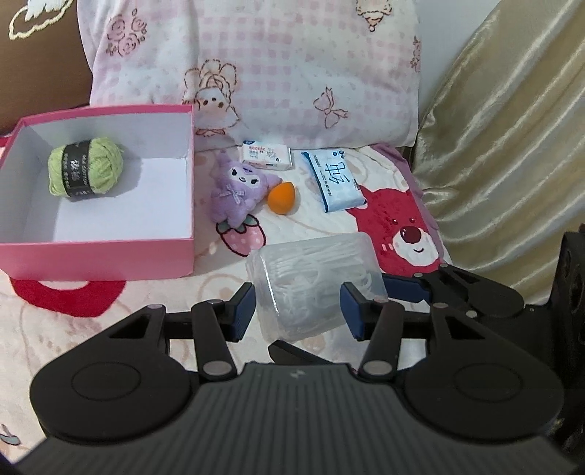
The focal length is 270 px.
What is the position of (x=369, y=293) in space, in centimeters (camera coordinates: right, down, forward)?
(5.0, 4.6, 17.6)

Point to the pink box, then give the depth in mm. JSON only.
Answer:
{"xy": [95, 252], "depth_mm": 213}

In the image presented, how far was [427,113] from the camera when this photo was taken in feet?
2.65

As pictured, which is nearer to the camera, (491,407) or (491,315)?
(491,407)

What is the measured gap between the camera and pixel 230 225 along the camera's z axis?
36.9 cm

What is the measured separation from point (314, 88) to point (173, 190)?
28.7 centimetres

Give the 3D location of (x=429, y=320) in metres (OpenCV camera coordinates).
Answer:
(0.050, 0.035, 0.088)

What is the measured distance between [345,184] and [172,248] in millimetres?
318

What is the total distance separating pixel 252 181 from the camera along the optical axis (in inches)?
15.27

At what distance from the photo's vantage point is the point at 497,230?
0.60 meters

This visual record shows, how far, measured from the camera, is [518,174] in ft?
1.73

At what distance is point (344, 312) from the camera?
13.2 cm

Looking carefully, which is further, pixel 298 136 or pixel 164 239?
pixel 298 136

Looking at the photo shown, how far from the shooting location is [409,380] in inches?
2.03

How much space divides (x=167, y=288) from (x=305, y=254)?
224mm

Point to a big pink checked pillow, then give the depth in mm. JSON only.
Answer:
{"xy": [293, 73], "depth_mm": 404}

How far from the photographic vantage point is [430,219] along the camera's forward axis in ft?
1.72

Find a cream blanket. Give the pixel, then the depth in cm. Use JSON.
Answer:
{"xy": [165, 292], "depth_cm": 30.2}

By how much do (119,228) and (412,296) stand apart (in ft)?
1.16

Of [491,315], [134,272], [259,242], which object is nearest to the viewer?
[491,315]
